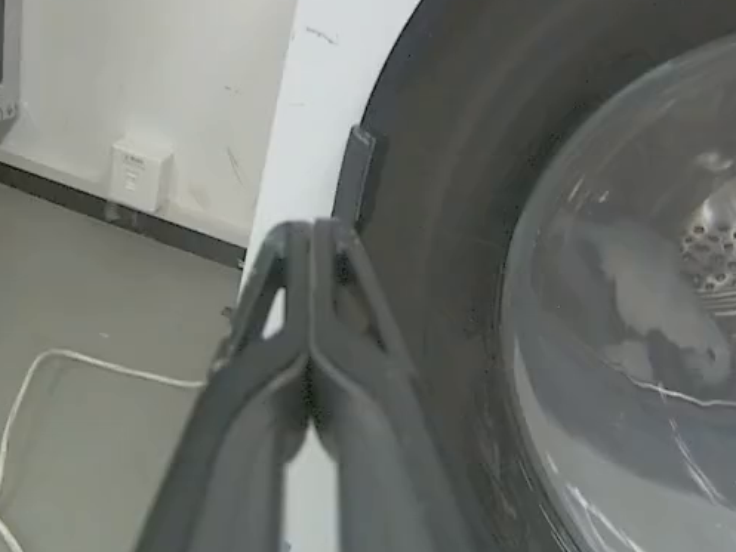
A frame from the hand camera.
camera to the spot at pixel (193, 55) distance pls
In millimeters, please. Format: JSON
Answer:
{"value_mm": 1017}
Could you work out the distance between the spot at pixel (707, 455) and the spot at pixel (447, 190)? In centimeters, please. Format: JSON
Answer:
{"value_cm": 25.1}
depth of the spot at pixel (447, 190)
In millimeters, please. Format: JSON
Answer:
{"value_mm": 399}
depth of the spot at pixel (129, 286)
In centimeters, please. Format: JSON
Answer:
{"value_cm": 106.5}
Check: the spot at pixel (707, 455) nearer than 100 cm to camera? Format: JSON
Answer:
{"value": true}
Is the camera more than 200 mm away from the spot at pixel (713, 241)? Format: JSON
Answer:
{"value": true}
